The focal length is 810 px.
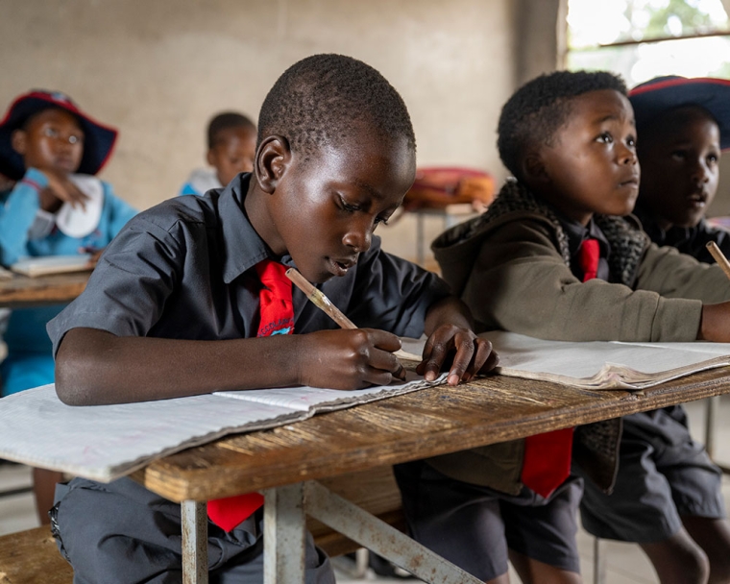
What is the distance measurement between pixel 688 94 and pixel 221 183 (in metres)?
2.27

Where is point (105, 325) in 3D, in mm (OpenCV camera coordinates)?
(-301, 38, 940)

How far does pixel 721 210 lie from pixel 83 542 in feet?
5.92

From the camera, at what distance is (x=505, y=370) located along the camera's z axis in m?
1.09

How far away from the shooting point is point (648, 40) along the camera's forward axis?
5156mm

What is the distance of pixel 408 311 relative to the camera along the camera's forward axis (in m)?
1.38

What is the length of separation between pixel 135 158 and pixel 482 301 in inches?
145

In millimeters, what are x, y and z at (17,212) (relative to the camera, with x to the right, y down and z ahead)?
(-1175, -268, 2744)

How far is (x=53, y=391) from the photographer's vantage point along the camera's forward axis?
3.33ft

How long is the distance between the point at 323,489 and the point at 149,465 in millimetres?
229

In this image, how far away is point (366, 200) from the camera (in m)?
1.08

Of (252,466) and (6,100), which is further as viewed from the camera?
(6,100)

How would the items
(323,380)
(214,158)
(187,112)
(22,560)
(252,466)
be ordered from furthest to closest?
(187,112)
(214,158)
(22,560)
(323,380)
(252,466)

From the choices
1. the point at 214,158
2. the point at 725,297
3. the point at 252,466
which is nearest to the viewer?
the point at 252,466

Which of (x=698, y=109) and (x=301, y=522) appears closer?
(x=301, y=522)

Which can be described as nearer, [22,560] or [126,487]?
[126,487]

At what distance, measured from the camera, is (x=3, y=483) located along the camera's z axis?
10.3 ft

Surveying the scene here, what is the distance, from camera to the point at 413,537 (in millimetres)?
1474

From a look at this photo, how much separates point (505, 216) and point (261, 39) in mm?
4001

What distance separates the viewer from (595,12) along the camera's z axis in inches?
218

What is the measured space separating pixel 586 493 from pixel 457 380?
93 centimetres

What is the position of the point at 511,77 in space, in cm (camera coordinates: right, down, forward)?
(113, -166, 626)

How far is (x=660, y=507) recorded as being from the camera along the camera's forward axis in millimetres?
1651
